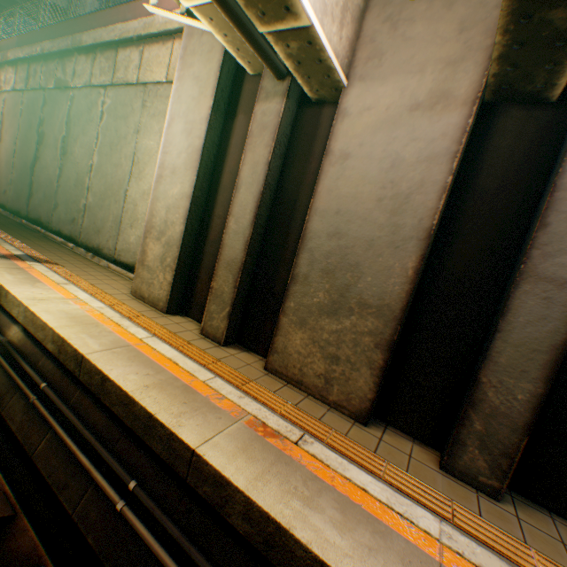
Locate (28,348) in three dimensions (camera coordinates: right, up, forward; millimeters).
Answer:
(-3811, -974, 4242)

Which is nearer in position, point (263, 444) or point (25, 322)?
point (263, 444)

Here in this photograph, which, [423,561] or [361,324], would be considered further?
[361,324]

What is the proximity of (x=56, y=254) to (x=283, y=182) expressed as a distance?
6.84m

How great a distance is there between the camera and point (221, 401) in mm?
3311

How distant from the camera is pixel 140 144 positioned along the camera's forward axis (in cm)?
735

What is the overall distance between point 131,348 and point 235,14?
4337 mm

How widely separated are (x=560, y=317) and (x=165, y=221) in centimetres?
593

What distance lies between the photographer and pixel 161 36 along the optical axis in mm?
6863

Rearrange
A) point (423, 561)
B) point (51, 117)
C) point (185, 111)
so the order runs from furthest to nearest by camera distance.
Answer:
1. point (51, 117)
2. point (185, 111)
3. point (423, 561)

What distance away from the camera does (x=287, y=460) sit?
8.87 ft

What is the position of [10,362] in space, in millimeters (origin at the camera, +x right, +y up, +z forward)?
(-4022, -1167, 4172)

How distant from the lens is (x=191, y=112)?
17.2 feet

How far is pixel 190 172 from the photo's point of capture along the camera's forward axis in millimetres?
5223

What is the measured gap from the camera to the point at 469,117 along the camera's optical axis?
310cm

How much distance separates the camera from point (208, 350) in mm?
4504

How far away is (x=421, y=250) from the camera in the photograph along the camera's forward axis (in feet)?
10.9

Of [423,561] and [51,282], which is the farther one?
[51,282]

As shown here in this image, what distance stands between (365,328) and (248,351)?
7.10ft

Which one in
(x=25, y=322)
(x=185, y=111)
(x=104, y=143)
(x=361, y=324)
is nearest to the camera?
(x=361, y=324)

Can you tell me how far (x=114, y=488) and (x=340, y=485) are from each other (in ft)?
7.22

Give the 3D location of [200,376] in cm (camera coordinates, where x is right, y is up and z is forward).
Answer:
(-108, -121, 371)

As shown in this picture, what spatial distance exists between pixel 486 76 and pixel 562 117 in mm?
894
